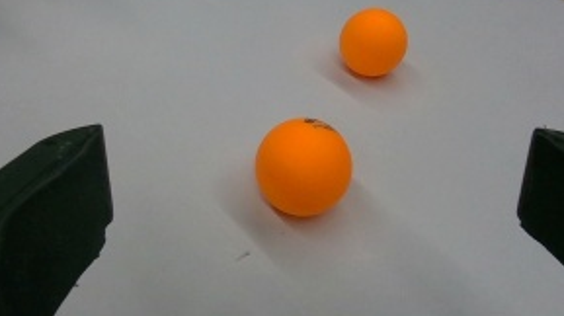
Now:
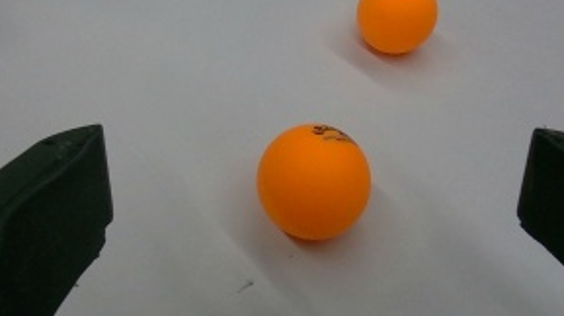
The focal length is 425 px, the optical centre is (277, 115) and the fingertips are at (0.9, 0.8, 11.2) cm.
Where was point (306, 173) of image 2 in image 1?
[299, 154]
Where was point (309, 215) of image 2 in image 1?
[300, 193]
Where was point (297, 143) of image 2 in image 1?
[291, 131]
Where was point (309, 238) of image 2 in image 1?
[299, 215]
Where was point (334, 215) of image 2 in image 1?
[322, 192]
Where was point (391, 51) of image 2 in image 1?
[368, 74]
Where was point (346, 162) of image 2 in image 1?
[332, 146]
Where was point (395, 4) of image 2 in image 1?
[371, 33]
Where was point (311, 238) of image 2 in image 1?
[301, 215]
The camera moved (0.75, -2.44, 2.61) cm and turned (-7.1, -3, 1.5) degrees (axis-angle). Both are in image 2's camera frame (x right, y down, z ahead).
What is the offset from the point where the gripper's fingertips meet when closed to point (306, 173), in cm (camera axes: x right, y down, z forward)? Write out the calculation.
Same point in image 1: (299, 154)
Lens distortion: small
Corrected for the turn = (299, 154) rotated by (7.1, 3, -1.5) degrees = (322, 100)
Shift in y = 100 - 173 = -73 px
Pixels from centre = 100 - 115 = -15 px
Depth = (focal length * move down - pixels from centre * move ahead) / shift = (425 * (-2.44) - (-15) * 2.61) / (-73) = (-1037 - (-39.15)) / (-73) = -997.85 / (-73) = 13.7 cm
Right of the camera = (x - centre x) * depth / focal length = (306 - 277) * 13.7 / 425 = 0.9 cm
Down from the camera = (y - centre y) * depth / focal length = (173 - 115) * 13.7 / 425 = 1.9 cm
Offset = (right, down, depth) - fingertips = (0.9, 1.9, 13.7) - (0.9, 0.8, 11.2) = (0.0, 1.1, 2.5) cm
Would the fingertips close on that exact spot? no
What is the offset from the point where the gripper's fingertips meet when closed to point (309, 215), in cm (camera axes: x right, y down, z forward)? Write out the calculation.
Same point in image 1: (300, 193)
Lens distortion: small
Corrected for the turn = (300, 193) rotated by (7.1, 3, -1.5) degrees = (323, 139)
Shift in y = 139 - 215 = -76 px
Pixels from centre = 139 - 115 = 24 px
Depth = (focal length * move down - pixels from centre * move ahead) / shift = (425 * (-2.44) - 24 * 2.61) / (-76) = (-1037 - 62.64) / (-76) = -1099.64 / (-76) = 14.5 cm
Right of the camera = (x - centre x) * depth / focal length = (309 - 277) * 14.5 / 425 = 1.1 cm
Down from the camera = (y - centre y) * depth / focal length = (215 - 115) * 14.5 / 425 = 3.4 cm
Offset = (right, down, depth) - fingertips = (1.1, 3.4, 14.5) - (0.9, 0.8, 11.2) = (0.2, 2.6, 3.3) cm
Would the fingertips close on that exact spot? no
